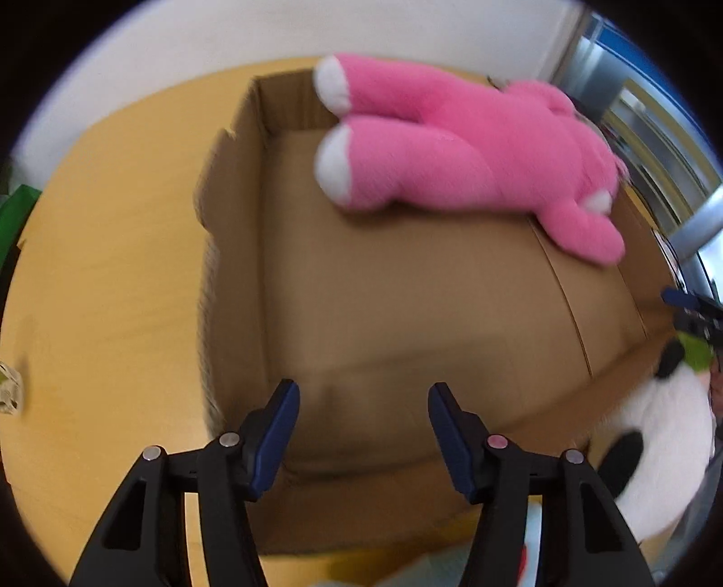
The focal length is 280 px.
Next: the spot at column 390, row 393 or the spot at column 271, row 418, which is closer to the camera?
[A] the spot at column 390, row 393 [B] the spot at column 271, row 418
B
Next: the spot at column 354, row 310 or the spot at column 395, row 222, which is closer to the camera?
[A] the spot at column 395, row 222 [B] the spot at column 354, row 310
B
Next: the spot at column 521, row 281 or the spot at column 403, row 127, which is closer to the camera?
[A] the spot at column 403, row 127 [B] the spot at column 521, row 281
A
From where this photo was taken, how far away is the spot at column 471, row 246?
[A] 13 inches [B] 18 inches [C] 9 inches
C
